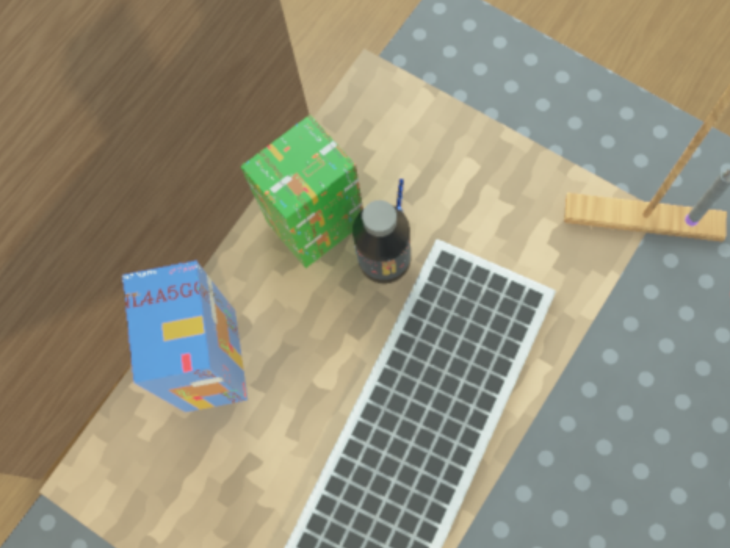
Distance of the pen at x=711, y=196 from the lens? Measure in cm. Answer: 61.8
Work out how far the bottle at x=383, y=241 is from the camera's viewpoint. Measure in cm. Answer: 76.4
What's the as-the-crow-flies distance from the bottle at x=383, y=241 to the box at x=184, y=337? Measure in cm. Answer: 19.9
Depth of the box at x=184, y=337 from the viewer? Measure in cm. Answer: 68.6
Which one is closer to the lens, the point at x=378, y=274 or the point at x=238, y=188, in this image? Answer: point at x=378, y=274
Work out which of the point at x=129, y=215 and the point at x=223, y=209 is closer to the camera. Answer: point at x=129, y=215
